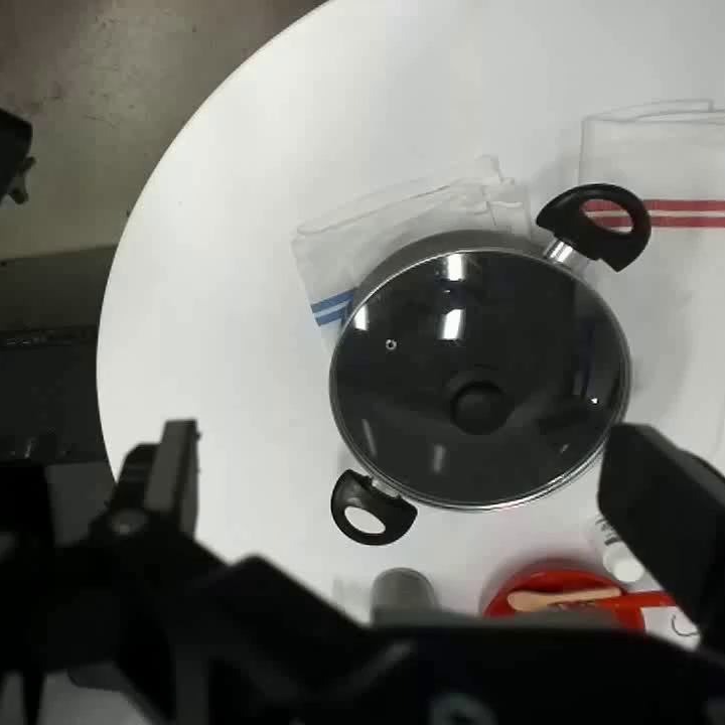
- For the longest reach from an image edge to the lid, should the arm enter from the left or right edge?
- left
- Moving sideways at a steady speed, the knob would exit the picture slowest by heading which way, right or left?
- left
